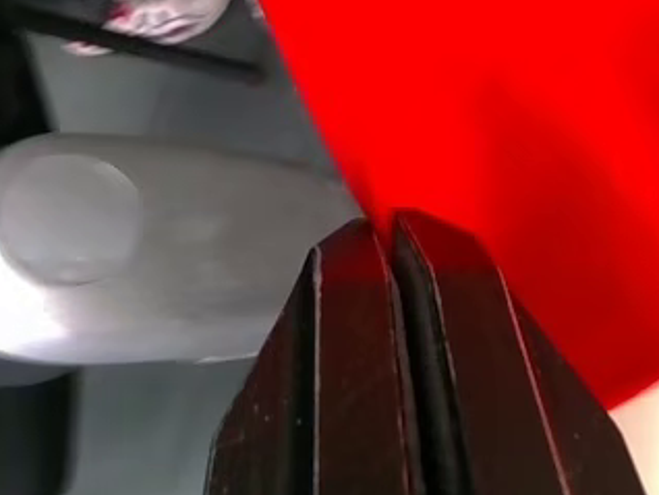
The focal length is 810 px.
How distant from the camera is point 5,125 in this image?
320 millimetres

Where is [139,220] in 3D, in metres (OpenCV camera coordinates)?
(-0.074, -0.011, 0.319)

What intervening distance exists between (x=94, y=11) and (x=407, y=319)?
85.8cm

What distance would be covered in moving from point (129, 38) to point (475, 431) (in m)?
0.812

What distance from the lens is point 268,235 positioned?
0.350 m

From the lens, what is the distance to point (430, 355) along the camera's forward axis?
69 mm

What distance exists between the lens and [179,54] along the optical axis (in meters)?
0.856

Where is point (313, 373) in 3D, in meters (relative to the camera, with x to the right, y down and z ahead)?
(-0.001, 0.010, 0.067)

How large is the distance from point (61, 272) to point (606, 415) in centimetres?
25.6

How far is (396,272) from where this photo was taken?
3.23 inches

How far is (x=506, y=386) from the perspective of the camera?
0.066m

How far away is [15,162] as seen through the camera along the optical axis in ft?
0.964

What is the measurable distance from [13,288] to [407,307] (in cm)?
24.3

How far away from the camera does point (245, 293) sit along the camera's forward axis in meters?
0.341

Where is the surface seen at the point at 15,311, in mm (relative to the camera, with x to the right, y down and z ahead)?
(-111, 22, 291)

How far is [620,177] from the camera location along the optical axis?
105mm
